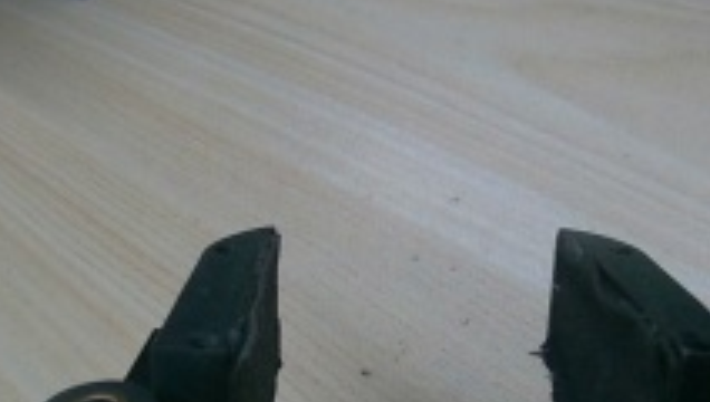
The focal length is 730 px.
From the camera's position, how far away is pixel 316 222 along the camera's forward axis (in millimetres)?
170

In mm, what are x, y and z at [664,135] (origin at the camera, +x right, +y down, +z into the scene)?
(69, -14, 162)

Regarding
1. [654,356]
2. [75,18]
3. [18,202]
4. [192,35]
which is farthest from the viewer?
[75,18]

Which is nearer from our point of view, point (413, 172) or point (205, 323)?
point (205, 323)

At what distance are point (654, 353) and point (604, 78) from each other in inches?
4.67

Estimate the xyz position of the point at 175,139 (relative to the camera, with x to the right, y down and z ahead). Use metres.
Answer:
(-0.049, -0.017, 0.199)

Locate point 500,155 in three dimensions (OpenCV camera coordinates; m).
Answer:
(0.034, -0.010, 0.169)

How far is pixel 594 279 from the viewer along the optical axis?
0.085m

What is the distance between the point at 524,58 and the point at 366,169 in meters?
0.050

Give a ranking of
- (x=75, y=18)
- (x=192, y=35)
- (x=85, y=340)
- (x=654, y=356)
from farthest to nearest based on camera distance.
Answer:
(x=75, y=18), (x=192, y=35), (x=85, y=340), (x=654, y=356)

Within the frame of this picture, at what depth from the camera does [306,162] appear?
7.18 inches

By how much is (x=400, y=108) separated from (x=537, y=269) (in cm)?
5.8

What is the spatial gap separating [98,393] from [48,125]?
0.541ft

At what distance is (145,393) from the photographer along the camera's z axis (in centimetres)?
6.9

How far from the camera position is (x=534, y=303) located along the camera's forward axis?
0.476 ft

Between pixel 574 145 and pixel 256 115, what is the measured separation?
8.3 cm

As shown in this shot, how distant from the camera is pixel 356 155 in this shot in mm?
180

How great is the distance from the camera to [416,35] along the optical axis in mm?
201

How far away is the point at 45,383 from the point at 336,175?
0.082 m

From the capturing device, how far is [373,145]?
180mm

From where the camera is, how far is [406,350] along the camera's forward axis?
14.5cm

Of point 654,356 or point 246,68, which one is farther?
point 246,68

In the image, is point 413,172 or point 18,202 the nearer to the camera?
point 413,172
